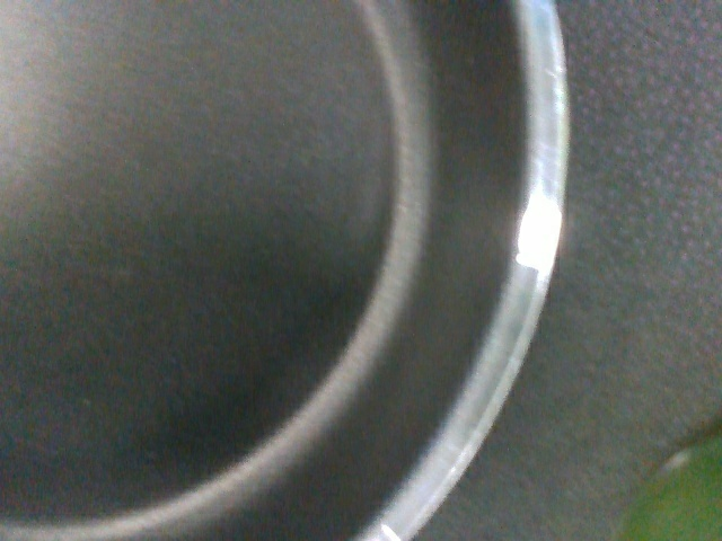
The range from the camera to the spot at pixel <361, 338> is 6.6 inches.
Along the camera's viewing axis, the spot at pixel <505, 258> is 5.4 inches out.
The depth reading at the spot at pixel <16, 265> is 6.8 inches.
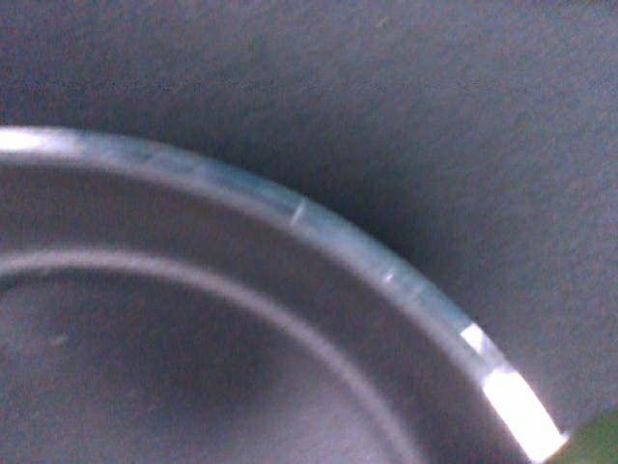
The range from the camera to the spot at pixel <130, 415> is 6.0 inches.
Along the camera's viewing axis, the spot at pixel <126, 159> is 4.7 inches out.
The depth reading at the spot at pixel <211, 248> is 5.4 inches.
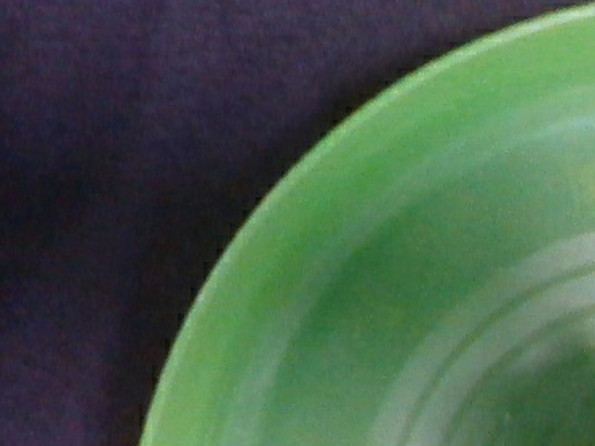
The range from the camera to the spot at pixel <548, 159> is 6.8 inches.
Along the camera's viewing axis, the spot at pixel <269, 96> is 7.0 inches out.
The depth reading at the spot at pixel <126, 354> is 7.0 inches.
